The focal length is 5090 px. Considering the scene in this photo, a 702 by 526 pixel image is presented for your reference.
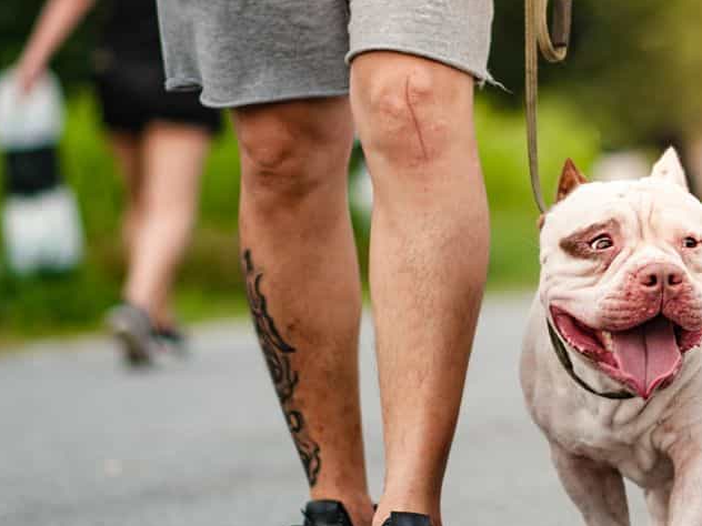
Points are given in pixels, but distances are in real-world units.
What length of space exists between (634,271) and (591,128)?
134 feet

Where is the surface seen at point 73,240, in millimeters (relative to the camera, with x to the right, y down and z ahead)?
(-1213, -99, 22250)

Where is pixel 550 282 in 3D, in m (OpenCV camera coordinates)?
(0.28, 0.03, 7.05)

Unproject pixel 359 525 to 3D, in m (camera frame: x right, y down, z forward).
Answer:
(0.01, 0.42, 8.17)

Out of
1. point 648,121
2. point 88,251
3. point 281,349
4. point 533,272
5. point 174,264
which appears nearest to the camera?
point 281,349

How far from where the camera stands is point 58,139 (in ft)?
71.5

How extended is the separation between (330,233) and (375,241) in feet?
1.83

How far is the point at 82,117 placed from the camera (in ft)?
88.8

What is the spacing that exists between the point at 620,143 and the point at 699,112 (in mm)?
4564

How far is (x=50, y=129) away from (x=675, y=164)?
14.3m

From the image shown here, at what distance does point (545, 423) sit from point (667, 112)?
4451 cm

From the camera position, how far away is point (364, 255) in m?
28.0

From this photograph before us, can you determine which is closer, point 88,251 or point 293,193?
point 293,193

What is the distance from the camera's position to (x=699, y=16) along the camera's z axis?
52.6m

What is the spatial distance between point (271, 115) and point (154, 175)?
33.0 ft

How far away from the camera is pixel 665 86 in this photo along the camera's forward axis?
51698 millimetres

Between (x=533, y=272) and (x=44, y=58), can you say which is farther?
(x=533, y=272)

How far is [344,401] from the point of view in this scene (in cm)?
824

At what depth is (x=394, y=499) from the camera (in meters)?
7.49

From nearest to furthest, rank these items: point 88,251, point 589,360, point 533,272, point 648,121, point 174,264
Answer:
point 589,360
point 174,264
point 88,251
point 533,272
point 648,121

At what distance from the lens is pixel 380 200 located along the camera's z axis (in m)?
7.76

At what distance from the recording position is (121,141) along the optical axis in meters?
18.9

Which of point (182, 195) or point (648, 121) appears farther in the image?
point (648, 121)
